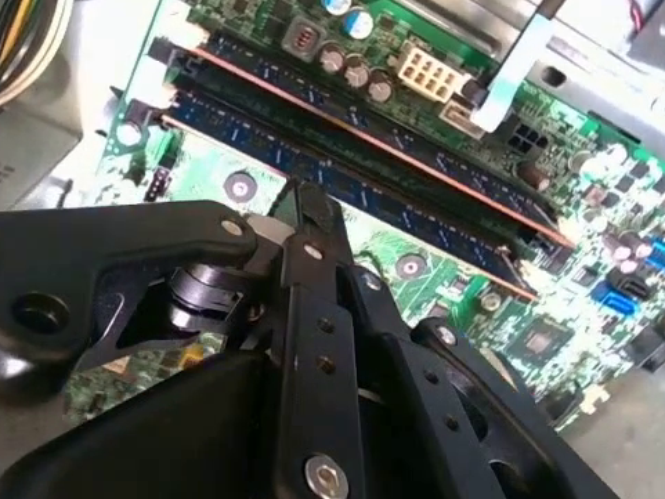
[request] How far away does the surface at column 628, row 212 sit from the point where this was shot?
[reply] 21.7 cm
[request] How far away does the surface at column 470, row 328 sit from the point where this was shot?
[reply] 24.1 cm
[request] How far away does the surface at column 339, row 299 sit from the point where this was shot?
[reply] 11.7 cm
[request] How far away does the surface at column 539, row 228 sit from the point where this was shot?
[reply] 18.1 cm
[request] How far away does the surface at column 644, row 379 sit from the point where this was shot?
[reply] 25.1 cm
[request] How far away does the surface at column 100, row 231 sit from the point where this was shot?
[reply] 8.5 cm
